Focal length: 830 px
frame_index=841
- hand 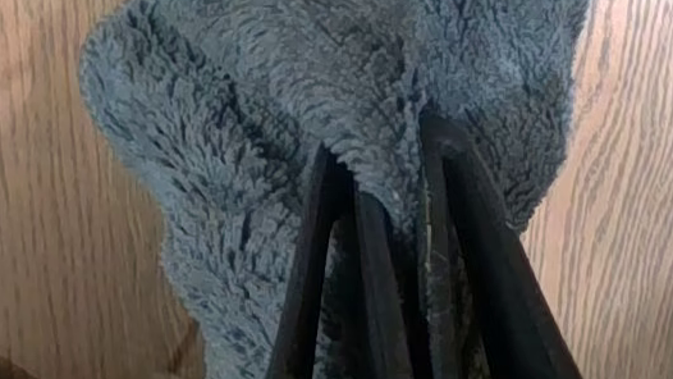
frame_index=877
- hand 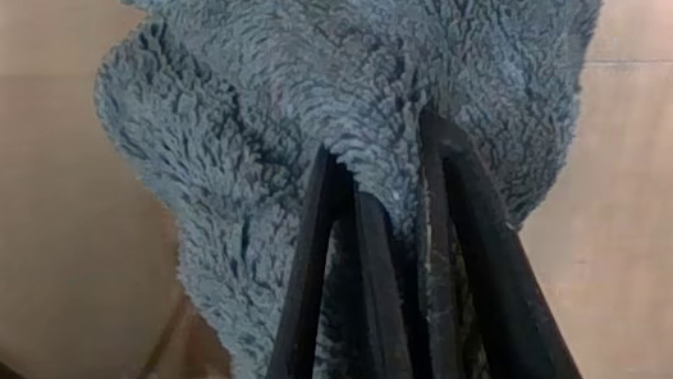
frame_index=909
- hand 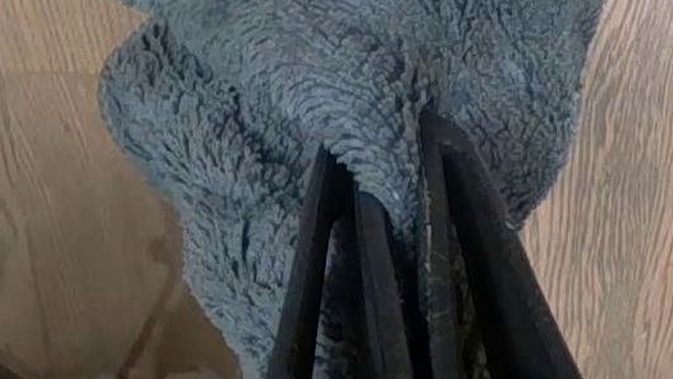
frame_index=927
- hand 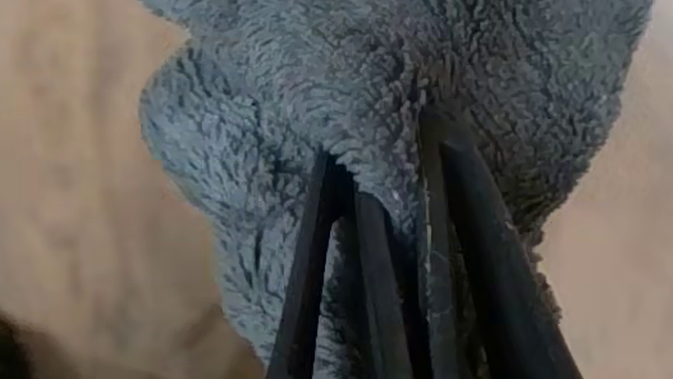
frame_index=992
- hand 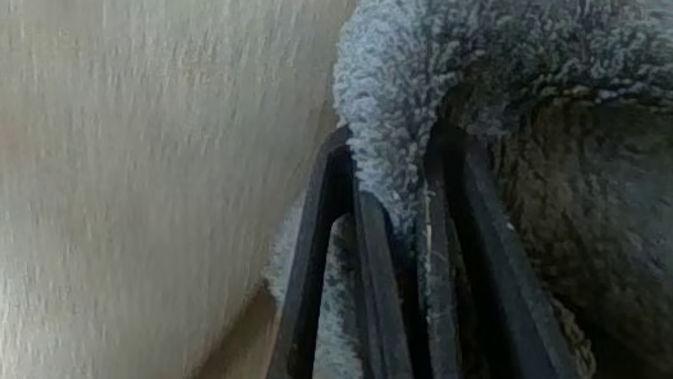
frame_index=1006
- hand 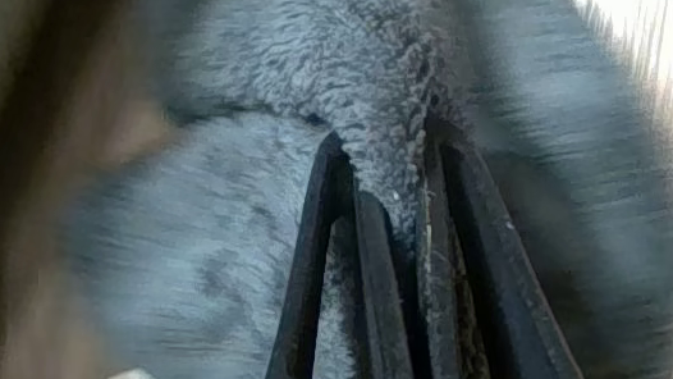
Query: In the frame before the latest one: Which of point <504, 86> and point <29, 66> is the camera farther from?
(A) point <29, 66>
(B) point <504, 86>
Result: (A) point <29, 66>
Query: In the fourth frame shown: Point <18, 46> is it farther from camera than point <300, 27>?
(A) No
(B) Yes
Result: (B) Yes
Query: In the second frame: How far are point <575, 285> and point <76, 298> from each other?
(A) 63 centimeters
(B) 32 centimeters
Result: (B) 32 centimeters
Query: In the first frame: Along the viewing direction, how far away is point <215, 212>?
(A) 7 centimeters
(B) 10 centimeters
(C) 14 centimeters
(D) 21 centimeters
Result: (C) 14 centimeters
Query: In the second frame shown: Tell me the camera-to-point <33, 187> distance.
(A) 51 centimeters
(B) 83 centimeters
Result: (A) 51 centimeters
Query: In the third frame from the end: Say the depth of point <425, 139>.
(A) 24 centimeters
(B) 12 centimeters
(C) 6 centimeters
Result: (B) 12 centimeters
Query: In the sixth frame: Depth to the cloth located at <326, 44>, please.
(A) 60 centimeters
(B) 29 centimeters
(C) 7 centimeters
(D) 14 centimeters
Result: (D) 14 centimeters
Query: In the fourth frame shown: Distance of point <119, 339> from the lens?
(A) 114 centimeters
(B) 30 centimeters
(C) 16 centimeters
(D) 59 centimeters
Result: (D) 59 centimeters
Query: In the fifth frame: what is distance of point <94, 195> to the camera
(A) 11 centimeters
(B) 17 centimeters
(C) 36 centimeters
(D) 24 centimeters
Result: (D) 24 centimeters
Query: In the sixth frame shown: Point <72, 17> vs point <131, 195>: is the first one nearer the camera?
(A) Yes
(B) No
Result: (B) No
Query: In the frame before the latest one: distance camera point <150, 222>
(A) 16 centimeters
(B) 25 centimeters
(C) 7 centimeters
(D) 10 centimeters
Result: (B) 25 centimeters
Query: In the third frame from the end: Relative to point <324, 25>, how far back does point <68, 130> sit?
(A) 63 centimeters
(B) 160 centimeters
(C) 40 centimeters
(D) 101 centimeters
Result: (C) 40 centimeters
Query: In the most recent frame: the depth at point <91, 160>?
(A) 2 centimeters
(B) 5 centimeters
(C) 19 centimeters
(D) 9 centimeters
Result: (C) 19 centimeters
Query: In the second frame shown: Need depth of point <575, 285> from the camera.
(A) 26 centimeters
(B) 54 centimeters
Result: (B) 54 centimeters
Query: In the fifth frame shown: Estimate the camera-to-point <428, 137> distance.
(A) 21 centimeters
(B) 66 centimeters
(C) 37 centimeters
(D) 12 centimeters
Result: (D) 12 centimeters
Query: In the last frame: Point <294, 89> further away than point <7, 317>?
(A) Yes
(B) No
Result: (B) No
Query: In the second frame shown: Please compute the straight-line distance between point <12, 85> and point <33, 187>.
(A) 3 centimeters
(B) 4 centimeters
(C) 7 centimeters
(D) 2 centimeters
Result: (C) 7 centimeters
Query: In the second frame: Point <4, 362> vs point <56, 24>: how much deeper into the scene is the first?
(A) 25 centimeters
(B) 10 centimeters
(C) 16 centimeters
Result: (B) 10 centimeters
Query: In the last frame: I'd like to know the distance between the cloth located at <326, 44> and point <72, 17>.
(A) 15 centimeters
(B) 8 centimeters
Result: (B) 8 centimeters
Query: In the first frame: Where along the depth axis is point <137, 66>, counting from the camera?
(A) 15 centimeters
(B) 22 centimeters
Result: (A) 15 centimeters
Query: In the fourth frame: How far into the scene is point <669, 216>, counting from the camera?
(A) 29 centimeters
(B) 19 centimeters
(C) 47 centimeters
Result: (C) 47 centimeters
